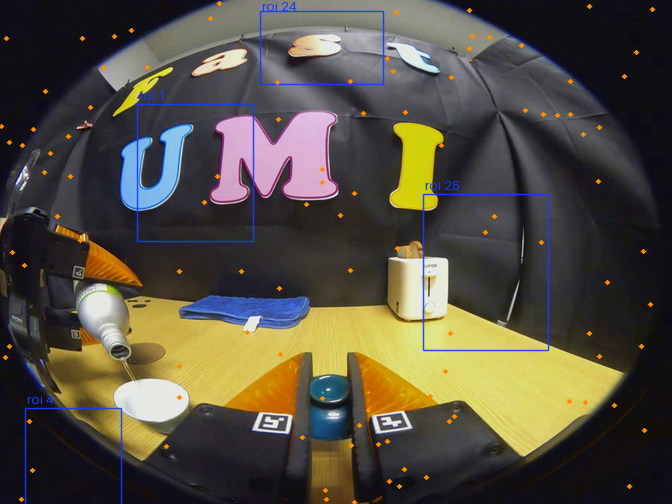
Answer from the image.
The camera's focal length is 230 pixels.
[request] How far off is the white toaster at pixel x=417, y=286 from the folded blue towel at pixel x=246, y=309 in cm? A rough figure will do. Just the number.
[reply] 47
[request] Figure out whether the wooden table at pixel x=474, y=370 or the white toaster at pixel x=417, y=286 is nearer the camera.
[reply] wooden table
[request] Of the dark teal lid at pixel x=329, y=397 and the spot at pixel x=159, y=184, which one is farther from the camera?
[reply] spot at pixel x=159, y=184
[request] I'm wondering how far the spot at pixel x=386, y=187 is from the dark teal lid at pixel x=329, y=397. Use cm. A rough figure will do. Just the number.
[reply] 64
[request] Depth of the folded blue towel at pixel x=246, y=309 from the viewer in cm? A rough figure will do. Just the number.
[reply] 59
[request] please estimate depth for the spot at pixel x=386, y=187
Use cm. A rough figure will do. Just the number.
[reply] 64
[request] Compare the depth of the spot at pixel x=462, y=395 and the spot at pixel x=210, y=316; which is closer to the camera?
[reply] spot at pixel x=462, y=395
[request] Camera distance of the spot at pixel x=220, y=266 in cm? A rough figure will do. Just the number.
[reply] 65
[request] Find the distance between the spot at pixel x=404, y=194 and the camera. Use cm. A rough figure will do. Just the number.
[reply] 63
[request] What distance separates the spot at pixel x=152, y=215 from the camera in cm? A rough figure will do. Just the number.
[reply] 56
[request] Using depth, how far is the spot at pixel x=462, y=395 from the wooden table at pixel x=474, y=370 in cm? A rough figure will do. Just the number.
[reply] 7
